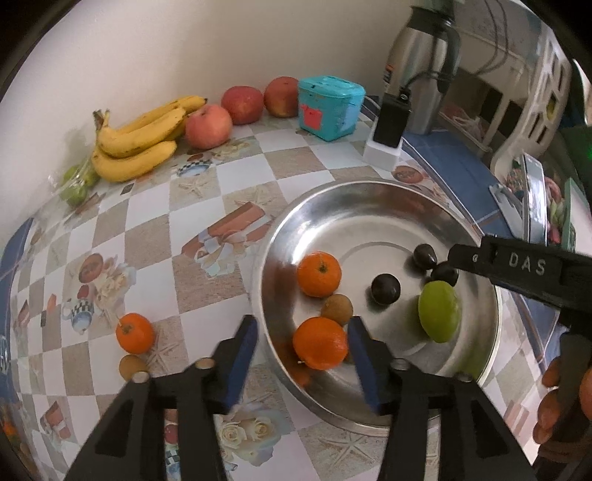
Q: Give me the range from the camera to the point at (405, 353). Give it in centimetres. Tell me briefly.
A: In camera coordinates, the point at (405, 353) has a depth of 16.7 cm.
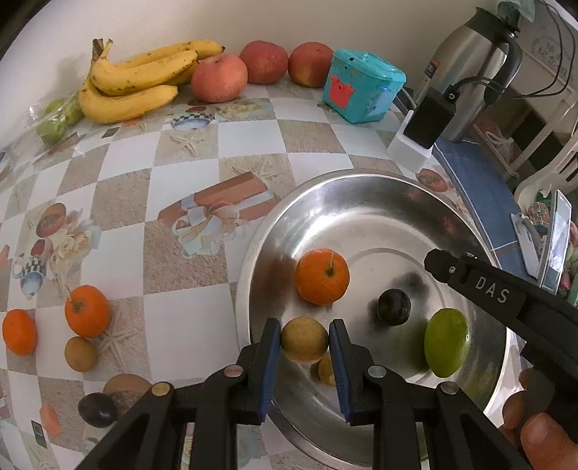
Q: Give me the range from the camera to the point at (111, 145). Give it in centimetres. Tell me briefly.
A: In camera coordinates, the point at (111, 145) has a depth of 21.2 cm.
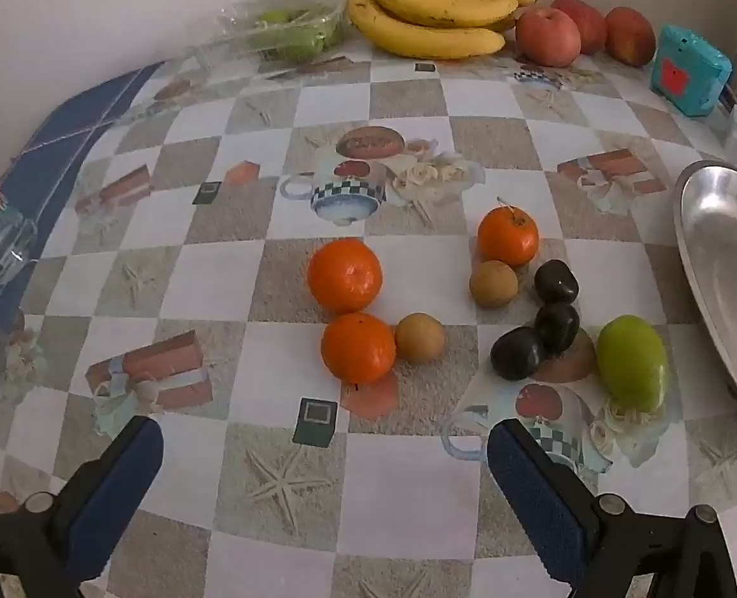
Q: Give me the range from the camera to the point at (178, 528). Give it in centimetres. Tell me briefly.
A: In camera coordinates, the point at (178, 528) has a depth of 16.6 cm.
